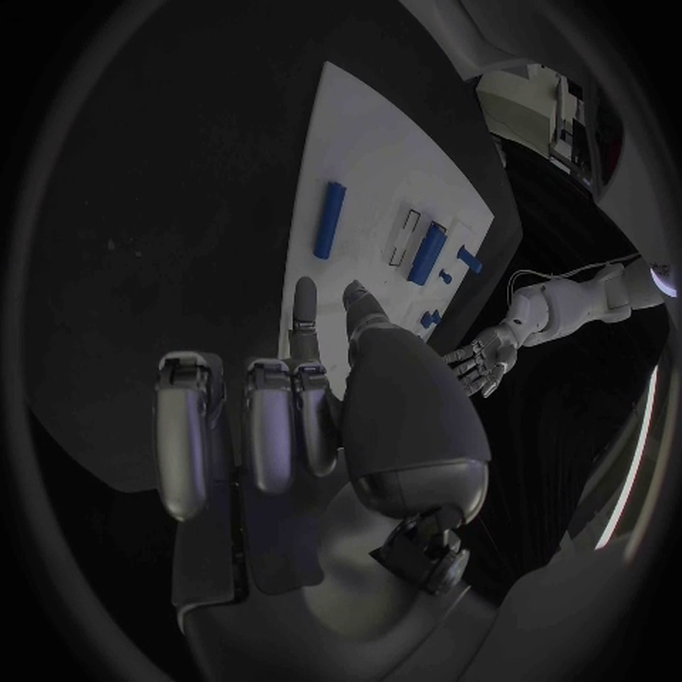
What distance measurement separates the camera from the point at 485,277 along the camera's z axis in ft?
1.401

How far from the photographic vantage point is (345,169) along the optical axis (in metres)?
0.129

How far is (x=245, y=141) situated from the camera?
0.287 ft

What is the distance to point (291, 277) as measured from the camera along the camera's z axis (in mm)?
163

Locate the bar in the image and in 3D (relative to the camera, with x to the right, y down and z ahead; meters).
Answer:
(330, 219), at (-0.004, -0.072, 0.133)

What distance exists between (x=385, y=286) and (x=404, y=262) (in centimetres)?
3.7

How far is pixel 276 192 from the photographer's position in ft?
0.386

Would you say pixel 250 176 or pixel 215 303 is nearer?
pixel 250 176

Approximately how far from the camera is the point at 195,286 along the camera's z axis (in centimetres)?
12.5

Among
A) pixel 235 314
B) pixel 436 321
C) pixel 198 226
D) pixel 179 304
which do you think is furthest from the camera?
pixel 436 321

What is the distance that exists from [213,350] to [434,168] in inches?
11.01

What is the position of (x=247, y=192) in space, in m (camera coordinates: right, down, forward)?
(-0.060, -0.081, 0.108)

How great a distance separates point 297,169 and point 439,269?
0.812 feet

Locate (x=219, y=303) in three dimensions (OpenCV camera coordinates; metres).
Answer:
(-0.099, -0.025, 0.145)

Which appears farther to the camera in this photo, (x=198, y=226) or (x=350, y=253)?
(x=350, y=253)

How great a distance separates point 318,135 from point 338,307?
0.138m

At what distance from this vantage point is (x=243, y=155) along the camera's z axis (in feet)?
0.303

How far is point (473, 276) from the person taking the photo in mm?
377
